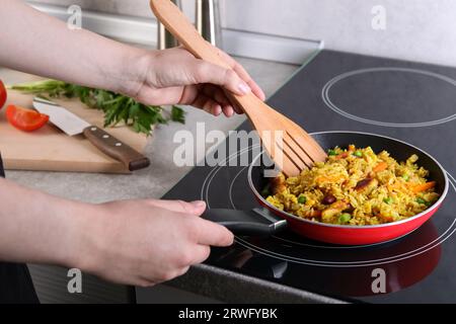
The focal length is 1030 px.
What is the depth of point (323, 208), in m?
1.26
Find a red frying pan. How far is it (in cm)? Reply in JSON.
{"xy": [329, 231], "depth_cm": 122.4}
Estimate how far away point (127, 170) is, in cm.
147.1
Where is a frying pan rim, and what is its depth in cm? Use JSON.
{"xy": [355, 226], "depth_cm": 120.8}
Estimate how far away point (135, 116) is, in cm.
156.1
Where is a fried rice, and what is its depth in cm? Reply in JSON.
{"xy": [356, 189], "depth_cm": 128.4}
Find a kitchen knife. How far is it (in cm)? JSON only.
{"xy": [91, 134], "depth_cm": 151.8}
